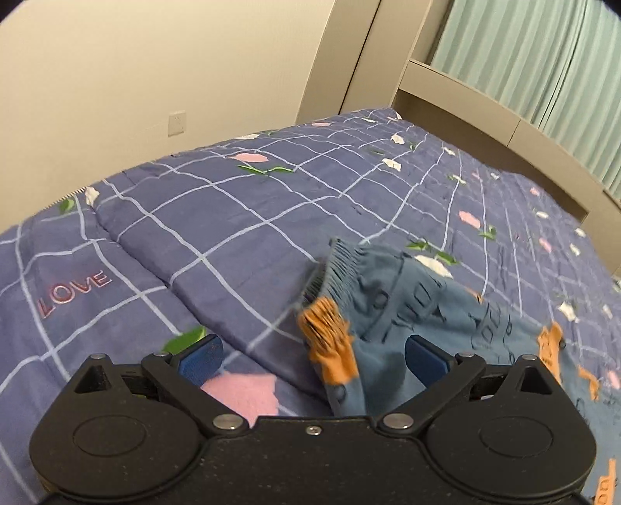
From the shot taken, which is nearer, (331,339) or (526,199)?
(331,339)

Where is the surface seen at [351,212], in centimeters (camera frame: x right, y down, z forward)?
(3.9, -6.0, 30.8)

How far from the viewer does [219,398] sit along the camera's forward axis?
130 mm

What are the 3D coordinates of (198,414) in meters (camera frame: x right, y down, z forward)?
(-0.028, 0.036, 0.061)

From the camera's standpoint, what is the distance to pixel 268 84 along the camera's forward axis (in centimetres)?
128.5

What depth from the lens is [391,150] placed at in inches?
22.36

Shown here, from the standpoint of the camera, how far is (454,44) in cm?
136.2

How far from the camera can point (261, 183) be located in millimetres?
289

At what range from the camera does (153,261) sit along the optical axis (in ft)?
0.582

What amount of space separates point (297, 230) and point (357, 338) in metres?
0.117

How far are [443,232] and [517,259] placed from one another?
6.40 inches

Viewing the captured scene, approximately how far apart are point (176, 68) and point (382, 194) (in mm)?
991

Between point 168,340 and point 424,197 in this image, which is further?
point 424,197

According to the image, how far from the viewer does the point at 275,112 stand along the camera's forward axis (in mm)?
1489

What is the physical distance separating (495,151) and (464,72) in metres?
0.646

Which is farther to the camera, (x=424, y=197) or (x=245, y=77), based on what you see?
(x=245, y=77)

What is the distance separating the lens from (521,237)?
1.549ft
